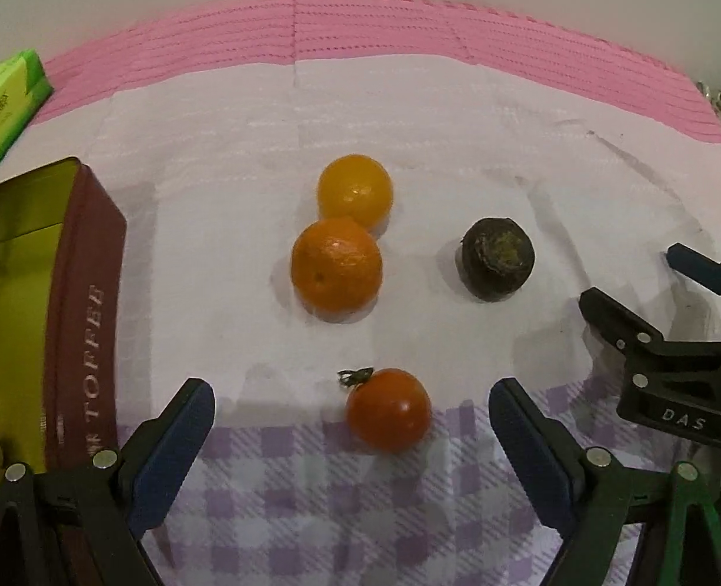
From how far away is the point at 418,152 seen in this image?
197 mm

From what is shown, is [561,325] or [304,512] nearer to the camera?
[304,512]

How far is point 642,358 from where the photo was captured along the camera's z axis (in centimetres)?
11.9

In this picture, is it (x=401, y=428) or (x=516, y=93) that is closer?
(x=401, y=428)

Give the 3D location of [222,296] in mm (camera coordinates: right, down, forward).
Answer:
(-62, 2, 155)

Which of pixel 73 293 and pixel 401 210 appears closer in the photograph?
pixel 73 293

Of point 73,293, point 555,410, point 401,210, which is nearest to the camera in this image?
point 73,293

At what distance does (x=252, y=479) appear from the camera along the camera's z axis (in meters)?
0.126

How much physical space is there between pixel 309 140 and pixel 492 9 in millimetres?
313

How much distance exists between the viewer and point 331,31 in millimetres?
252

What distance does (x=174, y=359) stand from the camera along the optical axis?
0.465ft

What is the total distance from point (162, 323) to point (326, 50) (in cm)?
22.9

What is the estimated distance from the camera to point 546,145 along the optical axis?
0.206 meters

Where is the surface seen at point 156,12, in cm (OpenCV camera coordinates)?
(-22.0, -30.2, 25.7)

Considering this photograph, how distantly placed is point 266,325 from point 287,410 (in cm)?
3.8

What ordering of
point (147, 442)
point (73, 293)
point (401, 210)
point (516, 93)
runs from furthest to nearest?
1. point (516, 93)
2. point (401, 210)
3. point (73, 293)
4. point (147, 442)

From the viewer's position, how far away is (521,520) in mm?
125

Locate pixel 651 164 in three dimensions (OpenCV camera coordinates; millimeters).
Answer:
(258, -110, 228)

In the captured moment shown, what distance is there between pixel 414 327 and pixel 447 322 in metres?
0.016

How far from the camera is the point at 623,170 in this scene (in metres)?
0.208

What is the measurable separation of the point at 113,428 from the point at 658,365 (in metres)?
0.235

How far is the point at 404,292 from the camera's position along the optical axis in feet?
0.535

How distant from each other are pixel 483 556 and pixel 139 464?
13.7cm
